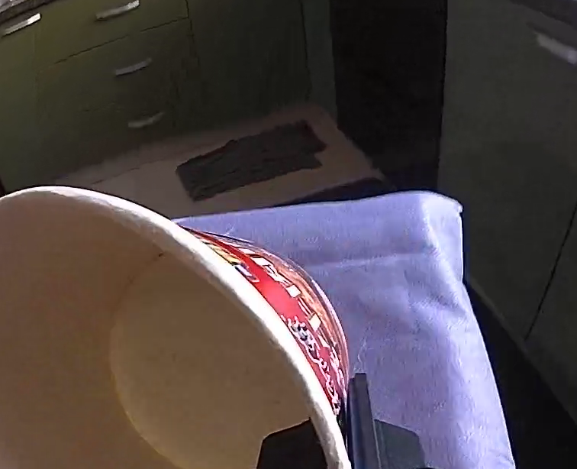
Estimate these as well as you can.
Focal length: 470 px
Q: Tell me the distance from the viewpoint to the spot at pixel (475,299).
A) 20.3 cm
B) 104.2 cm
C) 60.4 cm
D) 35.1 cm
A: B
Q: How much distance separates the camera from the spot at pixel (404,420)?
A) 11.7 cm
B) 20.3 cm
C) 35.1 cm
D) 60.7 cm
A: B
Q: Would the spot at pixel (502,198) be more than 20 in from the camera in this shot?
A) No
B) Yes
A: B
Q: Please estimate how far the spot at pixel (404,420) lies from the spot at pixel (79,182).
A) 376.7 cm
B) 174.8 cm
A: B
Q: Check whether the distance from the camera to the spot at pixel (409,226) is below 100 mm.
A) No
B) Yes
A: A
